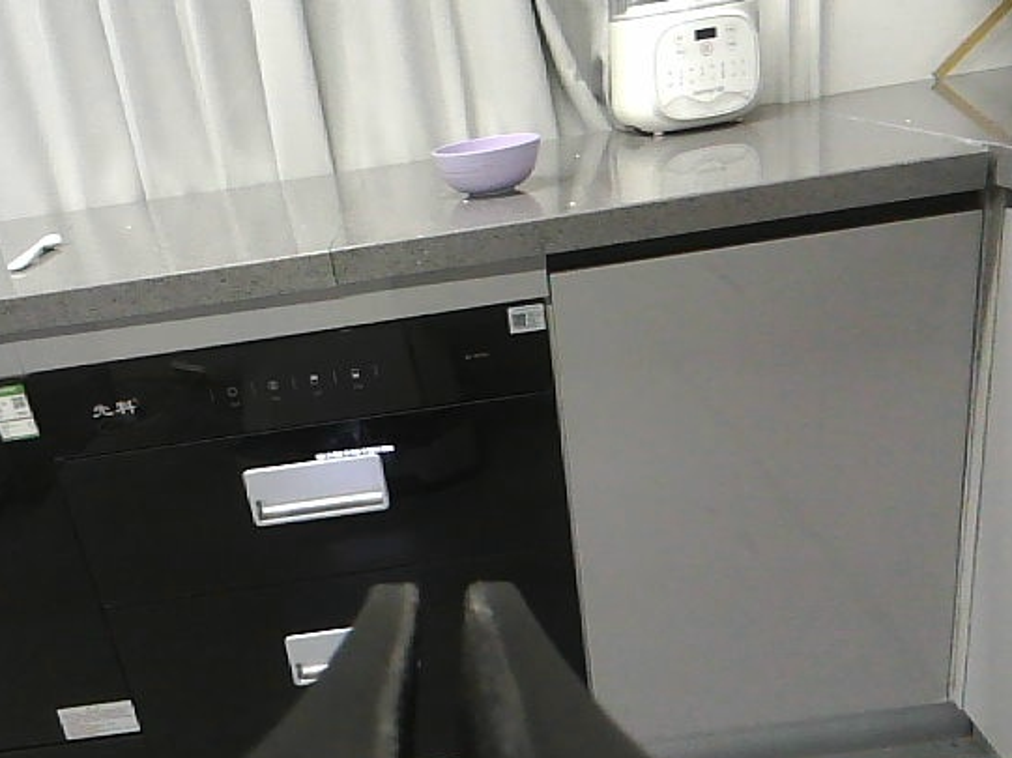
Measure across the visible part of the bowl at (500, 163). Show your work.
Actual span: about 11.3 cm
Edge pixels: (441, 172), (535, 159)
Span in the image = sqrt((535 - 441)^2 + (172 - 159)^2) = 95 px
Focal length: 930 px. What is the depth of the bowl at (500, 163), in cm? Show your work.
Depth = focal length * actual span / span in the image = 930 * 11.3 / 95 = 110.6 cm
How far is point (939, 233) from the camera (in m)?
0.980
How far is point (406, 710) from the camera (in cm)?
9.5
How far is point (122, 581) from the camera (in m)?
1.143
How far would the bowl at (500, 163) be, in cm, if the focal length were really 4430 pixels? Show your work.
Depth = focal length * actual span / span in the image = 4430 * 11.3 / 95 = 526.9 cm
